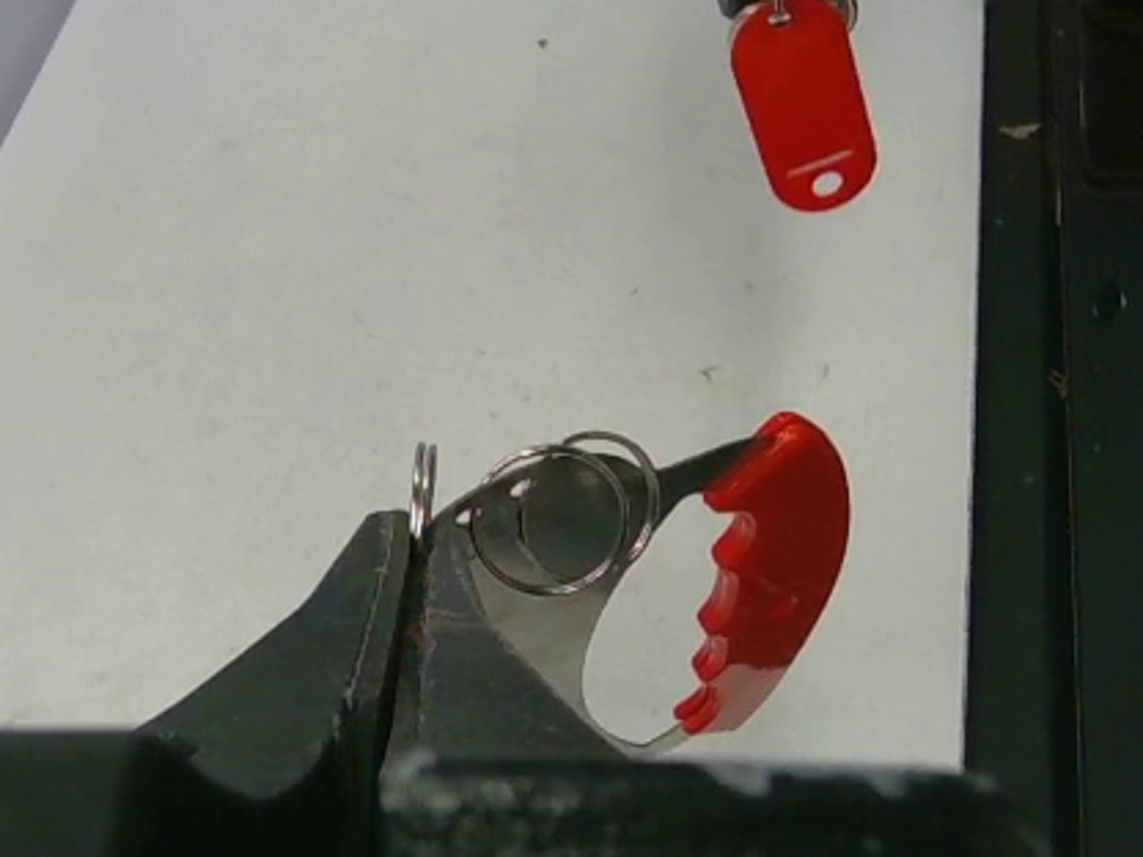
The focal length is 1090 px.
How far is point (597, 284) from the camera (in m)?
0.526
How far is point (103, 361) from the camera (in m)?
0.667
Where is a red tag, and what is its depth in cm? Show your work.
Location: (800, 103)
Edge pixels: (744, 111), (861, 92)
Apparent size = √((861 - 744)² + (111 - 92)²) = 119 px
Physical size ≈ 2.2 cm
Depth = focal length × physical size / apparent size = 1090 × 2.2 / 119 = 20.2 cm
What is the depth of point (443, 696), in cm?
8.7
